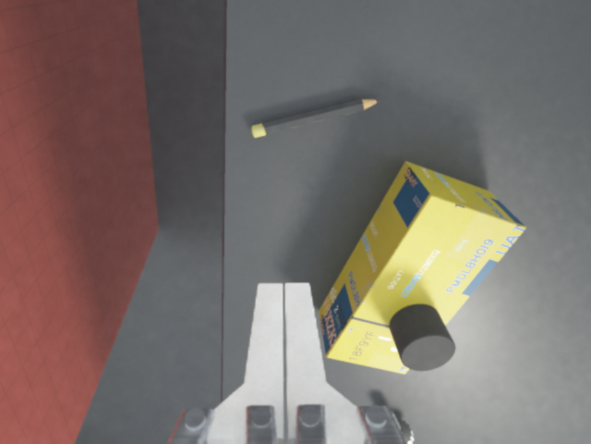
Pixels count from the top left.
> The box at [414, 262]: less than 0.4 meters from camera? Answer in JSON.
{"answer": true}
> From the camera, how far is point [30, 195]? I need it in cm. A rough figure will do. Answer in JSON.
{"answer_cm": 57}
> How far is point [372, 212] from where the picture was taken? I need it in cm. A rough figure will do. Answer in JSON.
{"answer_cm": 34}
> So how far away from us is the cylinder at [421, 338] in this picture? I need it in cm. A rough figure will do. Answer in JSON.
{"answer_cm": 30}
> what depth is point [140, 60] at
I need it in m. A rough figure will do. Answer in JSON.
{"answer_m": 1.08}
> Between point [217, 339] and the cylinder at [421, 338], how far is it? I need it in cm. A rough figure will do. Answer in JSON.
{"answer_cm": 156}
